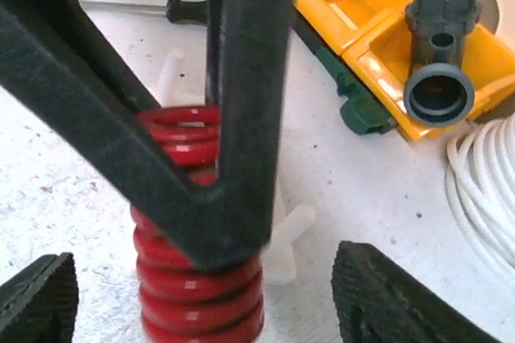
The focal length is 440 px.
Measure the gap from the fingertips to the thick red coil spring at (203, 315).
0.9cm
